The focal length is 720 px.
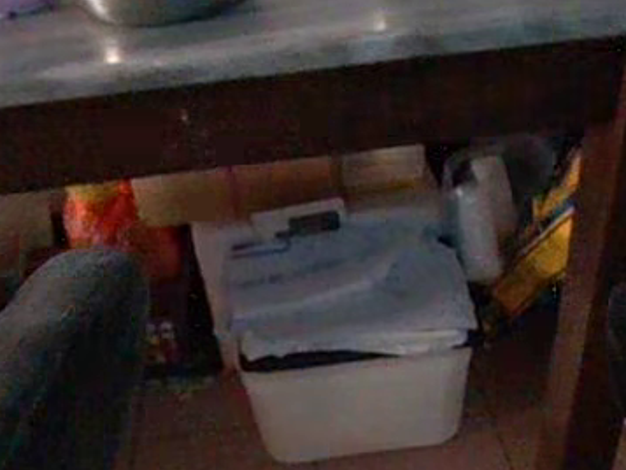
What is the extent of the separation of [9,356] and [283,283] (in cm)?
93.9

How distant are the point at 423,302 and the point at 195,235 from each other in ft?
1.215

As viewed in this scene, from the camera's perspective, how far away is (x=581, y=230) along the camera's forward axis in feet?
2.093

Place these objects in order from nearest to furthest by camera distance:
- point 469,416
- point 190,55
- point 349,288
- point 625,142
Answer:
point 190,55 → point 625,142 → point 349,288 → point 469,416

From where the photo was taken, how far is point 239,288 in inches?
39.81

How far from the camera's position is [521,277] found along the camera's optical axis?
1072 millimetres

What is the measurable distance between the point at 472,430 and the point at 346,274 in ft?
1.107

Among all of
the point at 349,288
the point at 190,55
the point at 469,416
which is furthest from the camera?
the point at 469,416

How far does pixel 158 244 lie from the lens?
1.151 metres

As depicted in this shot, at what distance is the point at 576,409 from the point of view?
72.2 cm

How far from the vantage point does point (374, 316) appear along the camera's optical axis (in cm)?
94.8

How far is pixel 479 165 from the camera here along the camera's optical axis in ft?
3.686

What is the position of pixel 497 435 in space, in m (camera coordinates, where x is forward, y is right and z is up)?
(1.088, 0.282, -0.310)

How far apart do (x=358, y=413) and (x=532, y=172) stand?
0.477 metres

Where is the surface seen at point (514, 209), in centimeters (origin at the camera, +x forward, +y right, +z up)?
(111.1, 31.4, 3.9)

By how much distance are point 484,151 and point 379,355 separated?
401 mm

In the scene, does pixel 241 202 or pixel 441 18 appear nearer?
pixel 441 18

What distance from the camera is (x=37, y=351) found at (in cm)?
7.2

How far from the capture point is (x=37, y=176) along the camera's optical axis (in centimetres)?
50.7

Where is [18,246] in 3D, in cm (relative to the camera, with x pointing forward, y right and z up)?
(119.1, -48.6, -2.0)

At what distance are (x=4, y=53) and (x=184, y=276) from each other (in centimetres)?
71.0

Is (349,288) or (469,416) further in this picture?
(469,416)
